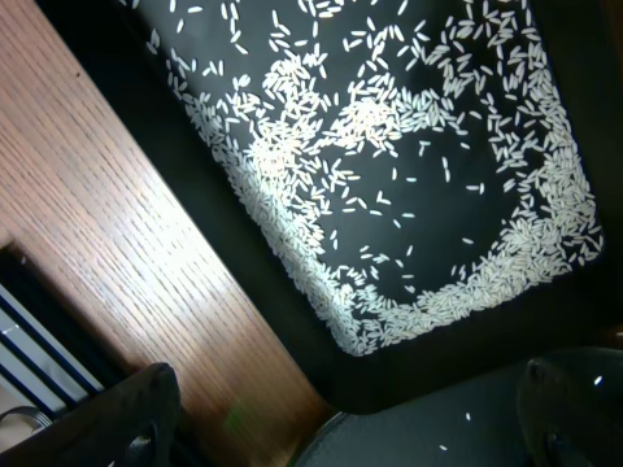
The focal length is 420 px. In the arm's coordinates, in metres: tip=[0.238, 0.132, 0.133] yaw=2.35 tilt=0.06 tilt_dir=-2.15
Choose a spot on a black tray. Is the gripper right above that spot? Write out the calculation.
Black tray: at (601, 296)
Spot straight below the gripper: (353, 197)
Gap right in the image: about 0.133 m
Gap up in the image: about -0.047 m
Image right, in the arm's axes = (cos(yaw), sin(yaw)) = (cos(2.35), sin(2.35)) = (-0.703, 0.711)
Image up, in the arm's axes = (-sin(yaw), cos(yaw)) = (-0.711, -0.703)
Move = gap right * image right + gap up * image up = 0.133 * (-0.703, 0.711) + (-0.047) * (-0.711, -0.703) = (-0.060, 0.128) m
Target = tip + move = (0.238, 0.132) + (-0.060, 0.128) = (0.178, 0.260) m
Distance to move = sqrt((-0.060)^2 + 0.128^2) = 0.141 m
Lined up (within 0.02 m)? 0.141 >= 0.02, so no
